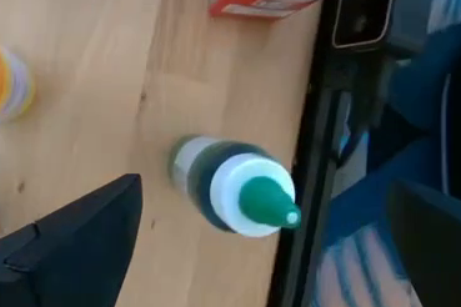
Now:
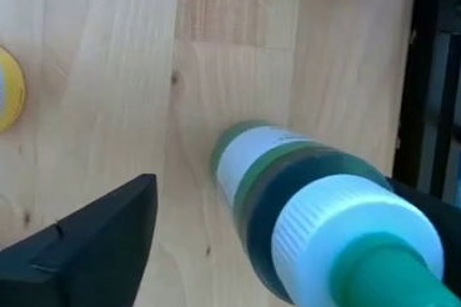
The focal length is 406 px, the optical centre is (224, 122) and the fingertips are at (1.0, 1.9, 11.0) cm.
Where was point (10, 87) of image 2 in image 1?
[26, 89]
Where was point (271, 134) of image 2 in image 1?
[209, 140]
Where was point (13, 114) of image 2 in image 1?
[24, 109]
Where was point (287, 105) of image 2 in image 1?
[220, 122]
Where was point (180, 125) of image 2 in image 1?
[144, 128]
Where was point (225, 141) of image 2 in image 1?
[178, 146]
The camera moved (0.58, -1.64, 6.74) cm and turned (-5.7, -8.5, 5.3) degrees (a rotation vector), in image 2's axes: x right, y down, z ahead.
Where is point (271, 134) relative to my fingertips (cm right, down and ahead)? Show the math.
In image 1: (209, 140)
Lens distortion: small
With the camera's turn undone = (209, 140) rotated by (5.7, 8.5, -5.3) degrees = (269, 98)
Shift in y = 98 − 134 = -36 px
Pixels from centre = 98 − 122 = -24 px
Depth = (focal length × move down − pixels from centre × move ahead) / shift = (406 × (-1.64) − (-24) × 6.74) / (-36) = (-665.84 − (-161.76)) / (-36) = -504.08 / (-36) = 14.0 cm
Right of the camera = (x − centre x) × depth / focal length = (271 − 224) × 14.0 / 406 = 1.6 cm
Down from the camera = (y − centre y) × depth / focal length = (134 − 122) × 14.0 / 406 = 0.4 cm
Offset = (right, down, depth) − fingertips = (1.6, 0.4, 14.0) − (1.0, 1.9, 11.0) = (0.6, -1.5, 3.0) cm
Would closing now pinch that exact spot? no
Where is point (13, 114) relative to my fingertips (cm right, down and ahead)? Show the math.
In image 1: (24, 109)
Lens distortion: small
With the camera's turn undone = (24, 109) rotated by (5.7, 8.5, -5.3) degrees = (91, 85)
Shift in x = 91 − 13 = 78 px
Pixels from centre = 91 − 224 = -133 px
Depth = (focal length × move right − pixels from centre × move ahead) / shift = (406 × 0.58 − (-133) × 6.74) / 78 = (235.48 − (-896.42)) / 78 = 1131.9 / 78 = 14.5 cm
Right of the camera = (x − centre x) × depth / focal length = (13 − 224) × 14.5 / 406 = -7.5 cm
Down from the camera = (y − centre y) × depth / focal length = (114 − 122) × 14.5 / 406 = -0.3 cm
Offset = (right, down, depth) − fingertips = (-7.5, -0.3, 14.5) − (1.0, 1.9, 11.0) = (-8.5, -2.2, 3.5) cm
Would closing now pinch that exact spot? no
